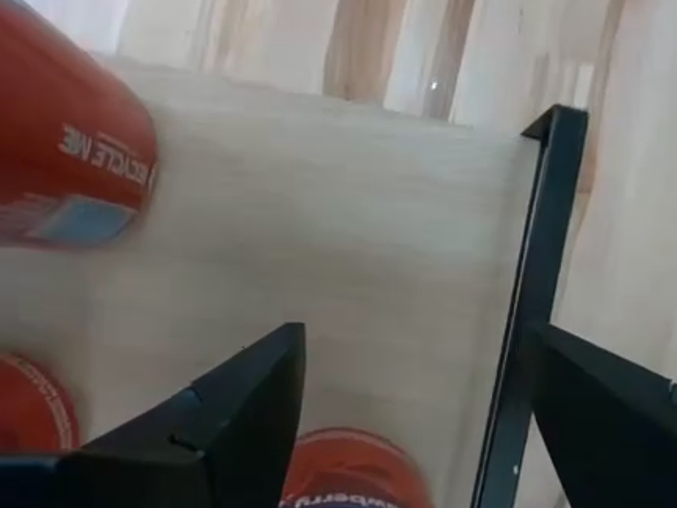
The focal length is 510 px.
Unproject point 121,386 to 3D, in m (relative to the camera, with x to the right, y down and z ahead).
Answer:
(-0.078, 0.048, 0.187)

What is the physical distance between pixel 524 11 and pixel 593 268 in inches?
7.01

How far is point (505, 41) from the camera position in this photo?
332 millimetres

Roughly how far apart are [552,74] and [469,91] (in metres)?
0.057

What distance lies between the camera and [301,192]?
0.187 meters

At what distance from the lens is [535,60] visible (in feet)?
1.085

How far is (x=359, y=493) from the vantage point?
0.136 metres

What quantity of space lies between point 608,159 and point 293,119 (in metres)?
0.242

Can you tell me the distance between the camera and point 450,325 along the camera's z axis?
0.601 feet

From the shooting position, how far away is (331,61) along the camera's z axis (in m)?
0.336

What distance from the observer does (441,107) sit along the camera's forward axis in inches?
13.10

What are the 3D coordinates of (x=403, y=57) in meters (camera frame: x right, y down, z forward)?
(0.043, -0.130, 0.334)

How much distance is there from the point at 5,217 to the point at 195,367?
85mm

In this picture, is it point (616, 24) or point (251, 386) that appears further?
point (616, 24)

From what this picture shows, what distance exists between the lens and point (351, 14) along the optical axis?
0.336m

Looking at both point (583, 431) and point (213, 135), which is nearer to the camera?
point (583, 431)

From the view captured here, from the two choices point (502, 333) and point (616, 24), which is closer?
point (502, 333)

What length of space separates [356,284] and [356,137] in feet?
0.177

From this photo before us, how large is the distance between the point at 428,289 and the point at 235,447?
0.415 ft

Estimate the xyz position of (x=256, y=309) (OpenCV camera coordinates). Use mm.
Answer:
(-29, 20, 186)

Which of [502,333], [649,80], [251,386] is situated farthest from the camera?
[649,80]

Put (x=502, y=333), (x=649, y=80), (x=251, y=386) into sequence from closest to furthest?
(x=251, y=386) < (x=502, y=333) < (x=649, y=80)

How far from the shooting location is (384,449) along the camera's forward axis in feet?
0.567
